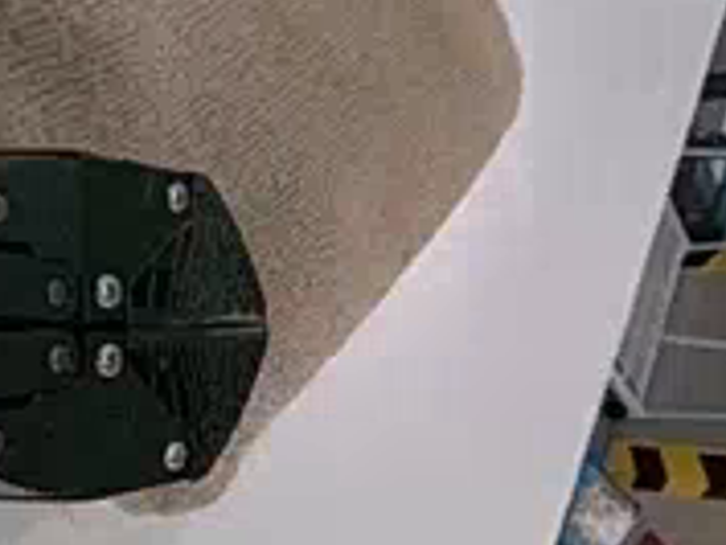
### Would you say the towel at (235, 18) lies more than 10 centimeters from where the camera is?
Yes

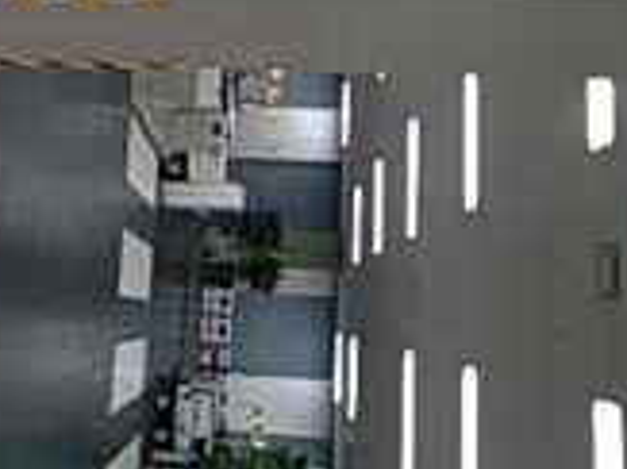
### Would you say the spot at (501, 332) lies more than 800 centimeters from where the camera is?
No

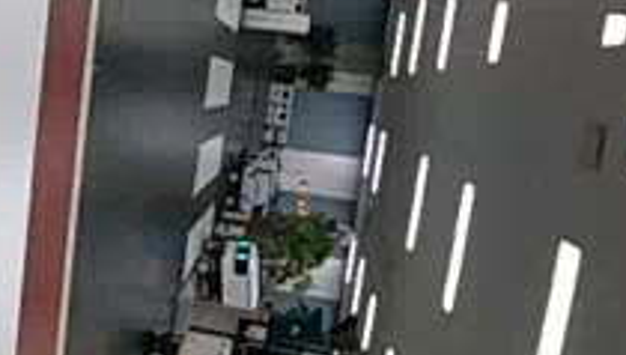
### Would you say the spot at (64, 67) lies more than 160 centimeters from where the camera is?
Yes

